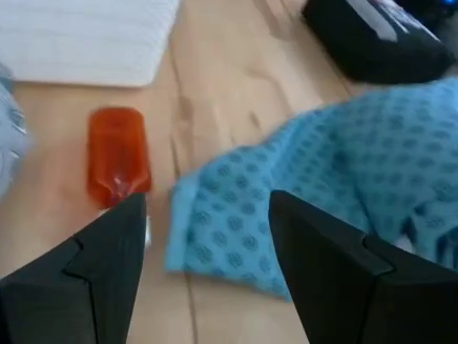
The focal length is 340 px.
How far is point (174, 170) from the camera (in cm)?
26.6
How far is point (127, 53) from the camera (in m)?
0.276
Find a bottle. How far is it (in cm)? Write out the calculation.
Location: (120, 154)
Edges: (87, 158), (149, 158)
Apparent size = 149 - 87 = 62 px
Actual size ≈ 4.1 cm
Depth = focal length * actual size / apparent size = 340 * 4.1 / 62 = 22.5 cm
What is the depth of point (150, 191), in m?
0.247
